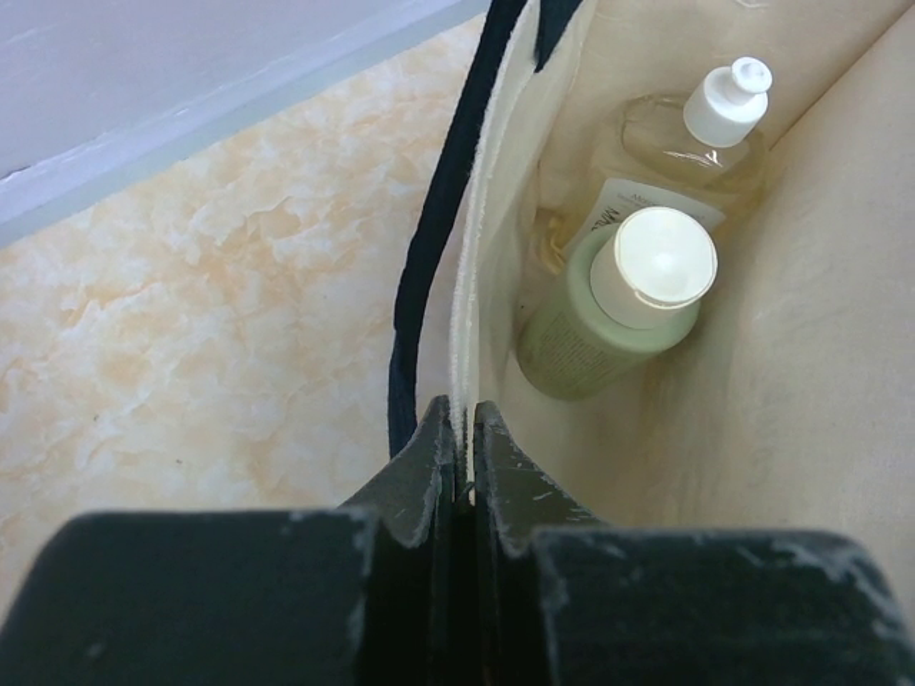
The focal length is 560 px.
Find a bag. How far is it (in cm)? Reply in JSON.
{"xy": [774, 420], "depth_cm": 21.8}
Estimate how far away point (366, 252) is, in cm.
39.3
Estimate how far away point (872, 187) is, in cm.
20.7
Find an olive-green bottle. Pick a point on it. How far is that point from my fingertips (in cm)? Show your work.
Where the fingertips would meet: pixel (468, 416), depth ≈ 14.9 cm
Olive-green bottle: pixel (621, 306), depth ≈ 24.6 cm
Forward = object depth − fingertip depth = 24.6 − 14.9 = 9.7 cm
Right of the fingertips ≈ 6.8 cm
Down from the fingertips ≈ -3.6 cm
Straight-line distance = √(forward² + right² + down²) = √(9.7² + 6.8² + (-3.6)²) = 12.4 cm
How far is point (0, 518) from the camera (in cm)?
31.8
